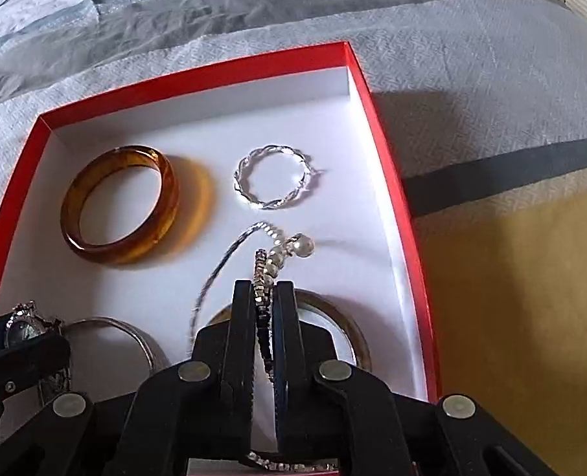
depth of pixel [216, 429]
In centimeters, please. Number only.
7.0

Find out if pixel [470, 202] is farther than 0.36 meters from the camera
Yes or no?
no

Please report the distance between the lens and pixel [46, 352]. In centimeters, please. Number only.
13.8

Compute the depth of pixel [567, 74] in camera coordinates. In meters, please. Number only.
0.227

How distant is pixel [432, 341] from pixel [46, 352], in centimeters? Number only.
14.6

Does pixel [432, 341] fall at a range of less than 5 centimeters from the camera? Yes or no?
no

